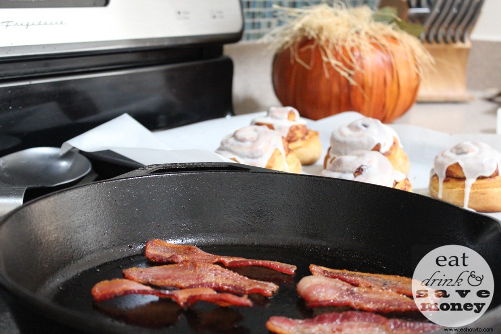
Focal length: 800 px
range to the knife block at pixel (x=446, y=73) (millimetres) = 1336
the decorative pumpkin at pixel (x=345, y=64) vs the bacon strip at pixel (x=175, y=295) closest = bacon strip
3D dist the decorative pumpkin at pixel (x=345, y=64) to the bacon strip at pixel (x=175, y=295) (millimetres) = 576
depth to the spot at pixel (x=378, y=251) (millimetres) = 635
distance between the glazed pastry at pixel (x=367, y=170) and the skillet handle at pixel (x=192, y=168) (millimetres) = 191
